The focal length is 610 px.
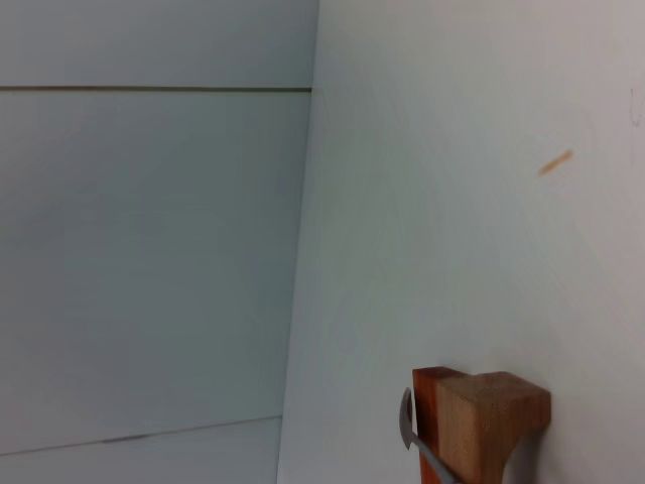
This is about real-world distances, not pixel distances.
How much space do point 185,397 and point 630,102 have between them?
586 mm

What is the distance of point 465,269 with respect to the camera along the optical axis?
265mm

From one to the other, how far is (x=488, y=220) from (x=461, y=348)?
0.206 ft

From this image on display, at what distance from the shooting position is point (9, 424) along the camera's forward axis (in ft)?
2.03

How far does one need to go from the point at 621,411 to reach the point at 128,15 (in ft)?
1.32

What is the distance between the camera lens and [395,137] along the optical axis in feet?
1.10

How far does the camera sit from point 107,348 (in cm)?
59.6

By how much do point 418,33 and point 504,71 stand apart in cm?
8.5

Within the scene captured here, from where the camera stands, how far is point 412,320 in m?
0.33

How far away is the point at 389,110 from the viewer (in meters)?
0.34

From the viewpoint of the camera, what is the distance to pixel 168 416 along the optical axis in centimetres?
67.2

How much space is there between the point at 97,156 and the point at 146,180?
0.04m

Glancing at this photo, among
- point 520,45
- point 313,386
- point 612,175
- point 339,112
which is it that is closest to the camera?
point 612,175

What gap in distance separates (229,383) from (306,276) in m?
0.18

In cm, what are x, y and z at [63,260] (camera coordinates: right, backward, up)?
(-22.9, -53.1, -1.5)

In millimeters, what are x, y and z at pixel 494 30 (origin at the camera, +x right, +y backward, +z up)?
(63, -233, 81)

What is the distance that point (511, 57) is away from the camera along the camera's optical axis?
0.22 meters

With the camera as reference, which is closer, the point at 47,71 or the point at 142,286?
the point at 47,71

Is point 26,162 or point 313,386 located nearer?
point 26,162

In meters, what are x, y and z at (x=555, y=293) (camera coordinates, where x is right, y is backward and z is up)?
(0.075, -0.203, -0.017)

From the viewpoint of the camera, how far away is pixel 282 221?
56.7cm

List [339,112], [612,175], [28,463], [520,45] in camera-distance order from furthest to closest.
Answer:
[28,463] > [339,112] > [520,45] > [612,175]
